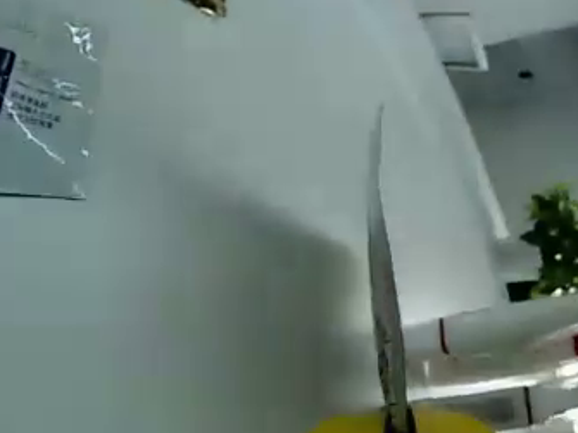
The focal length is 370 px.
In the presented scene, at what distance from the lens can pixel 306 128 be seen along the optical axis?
210 millimetres

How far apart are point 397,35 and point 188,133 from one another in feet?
1.689

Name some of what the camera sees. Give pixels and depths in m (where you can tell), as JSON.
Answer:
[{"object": "flat sachet", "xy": [380, 257]}, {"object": "white tube", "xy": [530, 326], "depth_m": 0.175}, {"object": "table", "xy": [142, 347], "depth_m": 0.097}]

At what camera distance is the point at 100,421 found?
0.077 m

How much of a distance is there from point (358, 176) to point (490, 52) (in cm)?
352.5

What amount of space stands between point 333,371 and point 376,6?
49.5 centimetres

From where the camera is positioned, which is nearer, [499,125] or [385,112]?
[385,112]

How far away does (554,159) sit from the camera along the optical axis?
2.150 m

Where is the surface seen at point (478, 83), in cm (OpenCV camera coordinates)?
(162.3, -124.9, 281.8)

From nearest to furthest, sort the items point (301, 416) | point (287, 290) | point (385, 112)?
point (301, 416)
point (287, 290)
point (385, 112)

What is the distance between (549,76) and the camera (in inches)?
94.67

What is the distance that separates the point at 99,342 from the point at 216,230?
6.2 cm

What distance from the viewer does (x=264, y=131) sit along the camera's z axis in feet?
0.579

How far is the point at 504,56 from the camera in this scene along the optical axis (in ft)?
9.022

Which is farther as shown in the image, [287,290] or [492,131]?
[492,131]

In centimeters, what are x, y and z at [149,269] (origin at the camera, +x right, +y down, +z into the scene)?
(-4.5, 1.5, 10.8)

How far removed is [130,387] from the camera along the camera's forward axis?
89mm

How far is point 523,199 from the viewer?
221.5 cm
